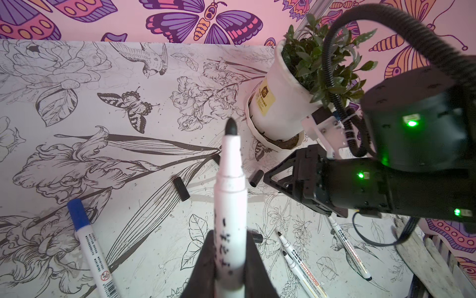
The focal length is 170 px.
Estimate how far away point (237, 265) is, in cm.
6.4
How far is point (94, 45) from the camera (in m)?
0.32
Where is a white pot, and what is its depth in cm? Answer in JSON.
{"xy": [280, 106], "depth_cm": 31.8}
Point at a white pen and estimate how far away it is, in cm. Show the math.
Pixel: (230, 195)
Edge pixels: (214, 207), (246, 207)
Apparent span = 246 - 214 = 32 px
Physical span ≈ 1.2 cm
Depth = focal length · physical span / apparent span = 170 · 1.2 / 32 = 6.4 cm
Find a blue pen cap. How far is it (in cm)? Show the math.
Pixel: (80, 218)
Edge pixels: (73, 199), (82, 226)
Apparent span = √((82 - 73)² + (226 - 199)²) = 28 px
Physical span ≈ 3.3 cm
Depth = focal length · physical span / apparent span = 170 · 3.3 / 28 = 20.0 cm
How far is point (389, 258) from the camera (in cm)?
37.6
